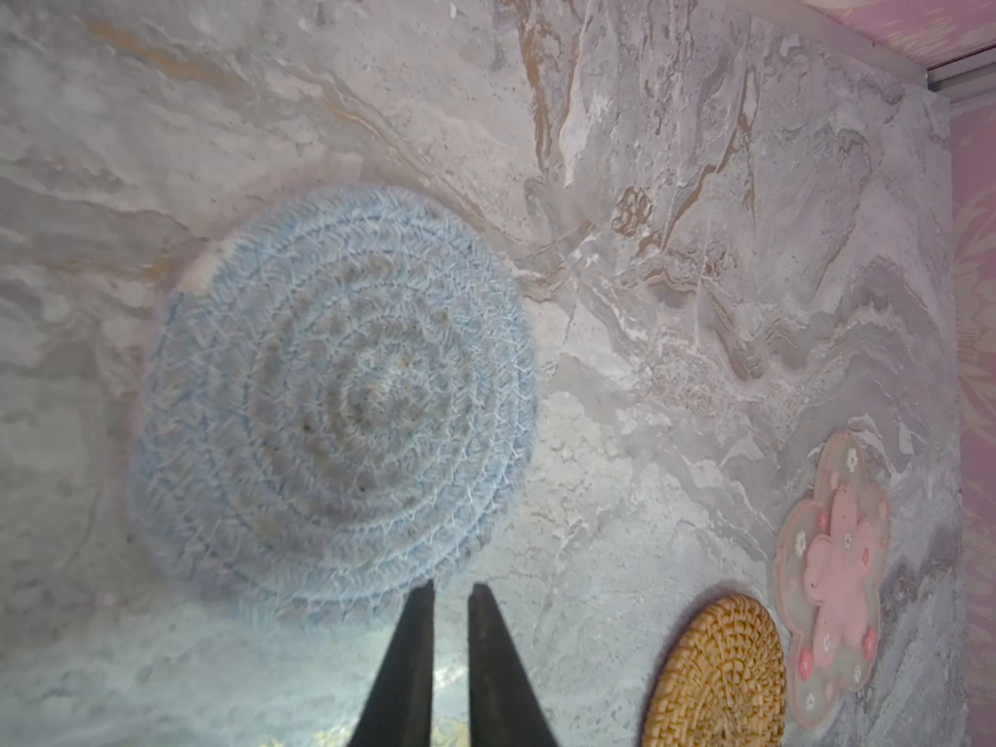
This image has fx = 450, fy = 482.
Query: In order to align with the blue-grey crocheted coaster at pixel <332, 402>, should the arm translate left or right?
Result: Left for the blue-grey crocheted coaster at pixel <332, 402>.
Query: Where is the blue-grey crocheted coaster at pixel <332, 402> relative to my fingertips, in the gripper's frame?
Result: Go 1.1 in to the left, 1.1 in up and 1.2 in forward.
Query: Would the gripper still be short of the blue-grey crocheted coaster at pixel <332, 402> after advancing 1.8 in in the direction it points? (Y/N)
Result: N
